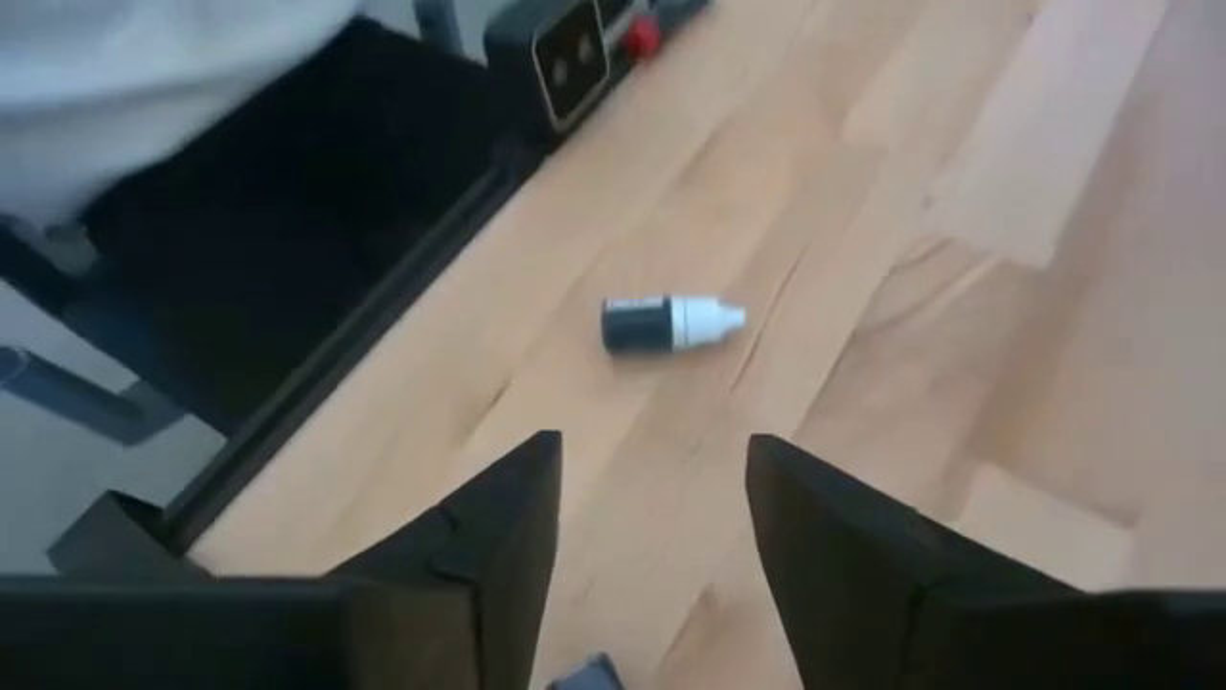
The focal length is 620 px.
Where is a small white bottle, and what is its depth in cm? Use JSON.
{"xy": [654, 324], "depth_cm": 20.9}
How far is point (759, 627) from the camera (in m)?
0.174
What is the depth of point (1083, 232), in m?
0.223
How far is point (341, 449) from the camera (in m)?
0.219
